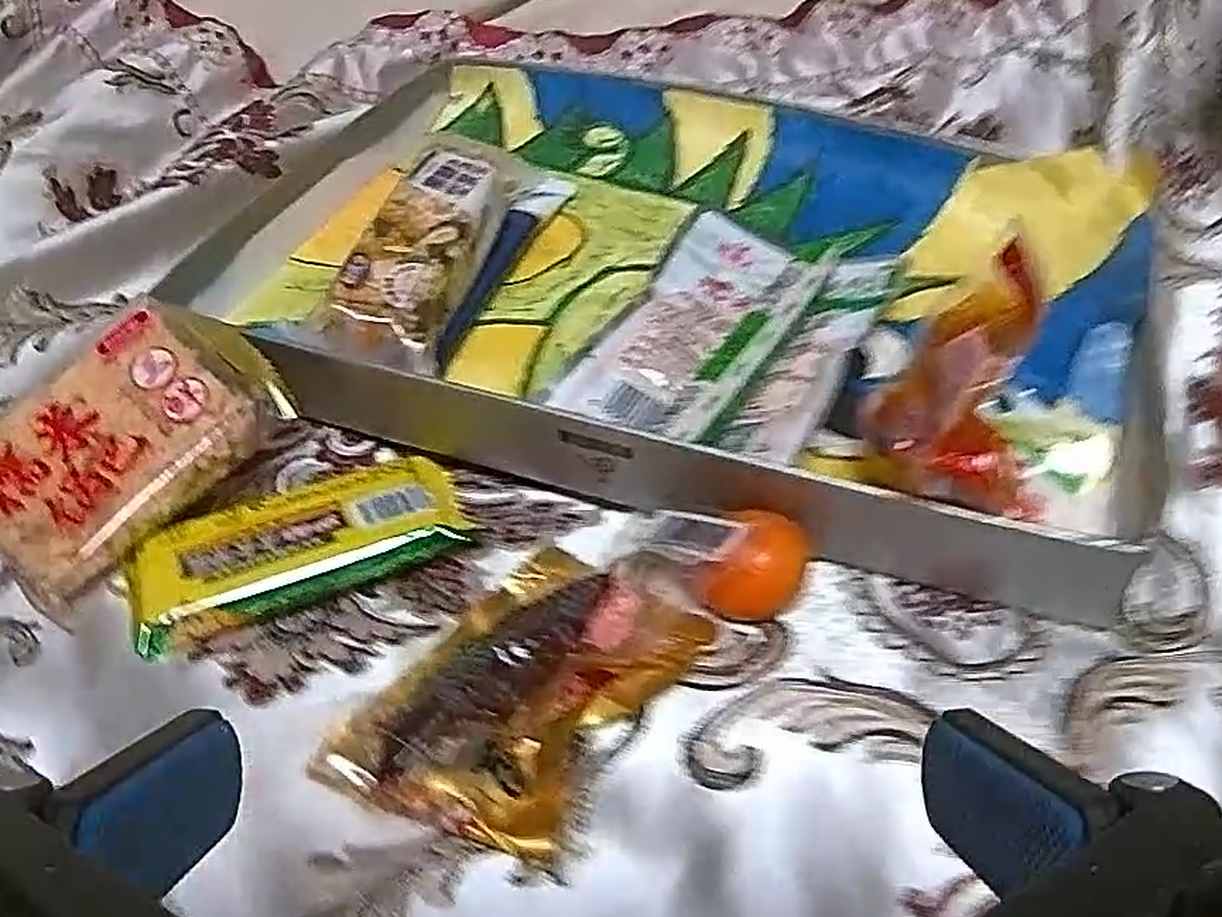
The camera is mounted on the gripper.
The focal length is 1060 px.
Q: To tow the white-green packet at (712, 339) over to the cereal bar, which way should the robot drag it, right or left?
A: left
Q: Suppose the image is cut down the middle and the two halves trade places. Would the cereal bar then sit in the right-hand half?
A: yes
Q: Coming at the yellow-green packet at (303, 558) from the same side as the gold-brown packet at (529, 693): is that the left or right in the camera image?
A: right
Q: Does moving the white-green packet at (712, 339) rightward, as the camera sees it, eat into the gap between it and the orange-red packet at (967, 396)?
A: yes
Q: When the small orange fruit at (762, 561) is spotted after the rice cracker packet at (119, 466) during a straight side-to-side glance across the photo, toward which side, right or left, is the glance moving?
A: right
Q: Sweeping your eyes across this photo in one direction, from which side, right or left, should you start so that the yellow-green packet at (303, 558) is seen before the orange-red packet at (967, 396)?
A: left
